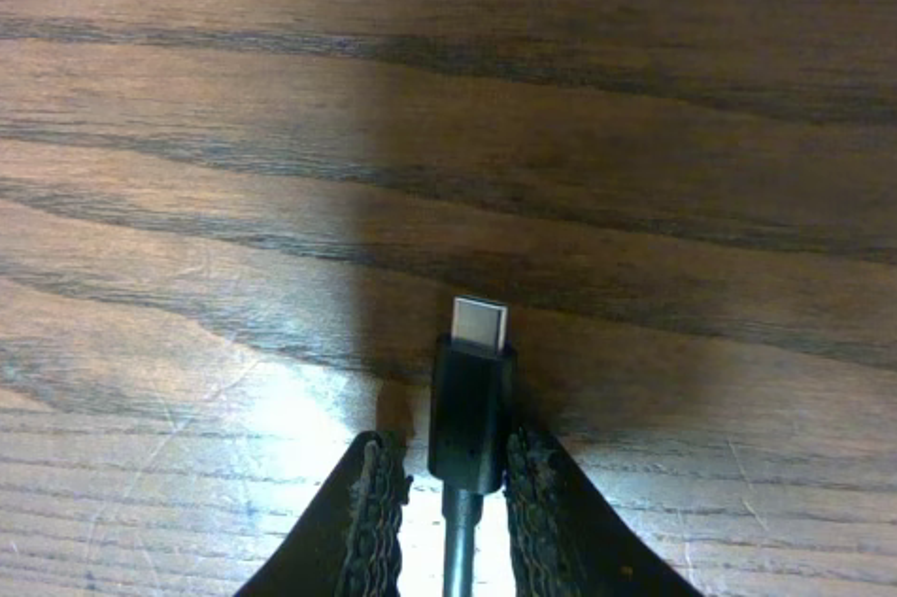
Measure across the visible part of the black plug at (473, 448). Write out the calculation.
Real size ≈ 1.1 cm
Endpoints: (430, 444), (505, 451)
Apparent size = √((505 − 430)² + (451 − 444)²) = 75 px
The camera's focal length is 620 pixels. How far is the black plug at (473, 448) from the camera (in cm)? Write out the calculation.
Distance = focal length × real size ÷ apparent size = 620 × 1.1 ÷ 75 = 9.1 cm
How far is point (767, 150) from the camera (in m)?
0.082
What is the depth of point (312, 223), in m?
0.093
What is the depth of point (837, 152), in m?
0.081
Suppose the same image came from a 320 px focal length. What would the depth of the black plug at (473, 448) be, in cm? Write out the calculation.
Distance = focal length × real size ÷ apparent size = 320 × 1.1 ÷ 75 = 4.7 cm
